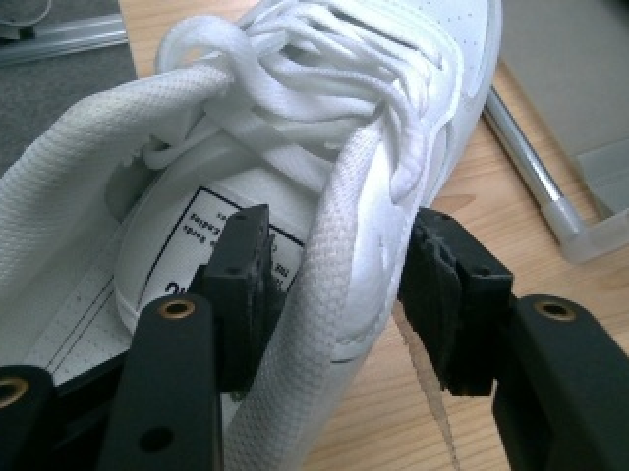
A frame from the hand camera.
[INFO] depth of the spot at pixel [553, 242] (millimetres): 191
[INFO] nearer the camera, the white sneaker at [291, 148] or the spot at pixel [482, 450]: white sneaker at [291, 148]
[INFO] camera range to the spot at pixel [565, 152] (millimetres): 205
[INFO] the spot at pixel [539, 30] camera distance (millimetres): 236
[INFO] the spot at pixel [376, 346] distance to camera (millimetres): 161
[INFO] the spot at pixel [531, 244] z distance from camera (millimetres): 188
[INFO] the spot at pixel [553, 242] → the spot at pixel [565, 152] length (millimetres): 47
